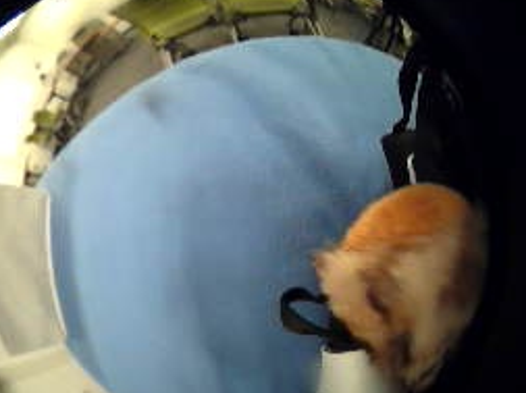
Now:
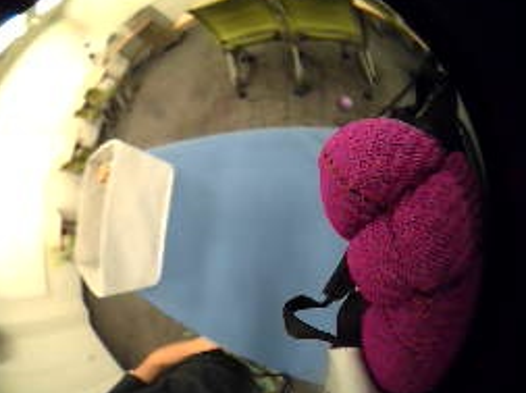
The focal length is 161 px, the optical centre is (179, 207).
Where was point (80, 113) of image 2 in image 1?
[31, 138]
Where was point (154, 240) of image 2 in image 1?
[43, 292]
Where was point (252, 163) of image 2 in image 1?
[112, 170]
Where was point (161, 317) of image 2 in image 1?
hidden
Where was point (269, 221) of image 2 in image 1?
[139, 278]
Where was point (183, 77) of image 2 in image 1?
[127, 86]
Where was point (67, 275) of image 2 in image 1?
hidden
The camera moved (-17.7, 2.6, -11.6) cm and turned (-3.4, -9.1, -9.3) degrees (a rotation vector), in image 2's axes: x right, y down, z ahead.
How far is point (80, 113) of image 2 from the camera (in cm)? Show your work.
Match in image 1: (31, 138)
Lens distortion: too large to triangulate
Depth by eye ≈ 240.9 cm
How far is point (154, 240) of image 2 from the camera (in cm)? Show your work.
Match in image 1: (43, 292)
Lens distortion: too large to triangulate
Depth by eye ≈ 38.2 cm
